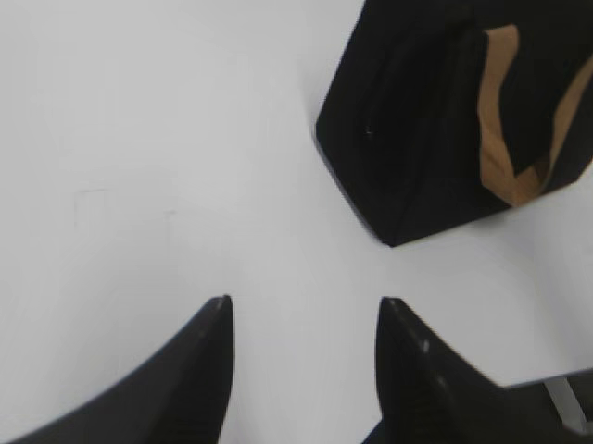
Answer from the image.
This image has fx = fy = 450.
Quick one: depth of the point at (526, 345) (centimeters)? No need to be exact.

31 centimeters

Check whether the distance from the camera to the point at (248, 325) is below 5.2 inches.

No

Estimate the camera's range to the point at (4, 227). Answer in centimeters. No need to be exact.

29 centimeters

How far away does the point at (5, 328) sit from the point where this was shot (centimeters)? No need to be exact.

26 centimeters

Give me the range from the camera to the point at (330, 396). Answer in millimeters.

274 millimeters

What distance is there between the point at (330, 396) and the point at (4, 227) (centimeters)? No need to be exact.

23 centimeters

